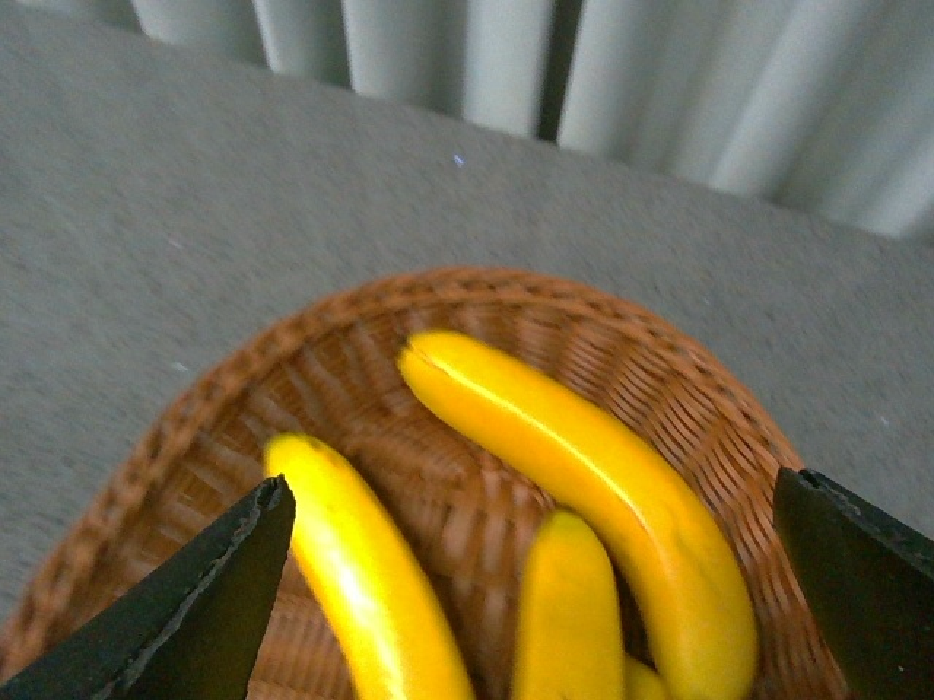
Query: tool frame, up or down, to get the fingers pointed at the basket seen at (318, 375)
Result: down
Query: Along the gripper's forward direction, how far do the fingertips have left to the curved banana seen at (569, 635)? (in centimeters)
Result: around 4.4 cm
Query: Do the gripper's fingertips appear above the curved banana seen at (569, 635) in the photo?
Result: yes
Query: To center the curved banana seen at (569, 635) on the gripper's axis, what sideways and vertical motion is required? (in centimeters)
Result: 2.6 cm to the right, 10.5 cm down
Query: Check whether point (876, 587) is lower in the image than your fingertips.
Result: yes
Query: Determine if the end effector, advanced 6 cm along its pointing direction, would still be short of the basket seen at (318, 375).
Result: yes
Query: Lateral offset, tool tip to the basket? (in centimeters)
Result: 7.3 cm to the left
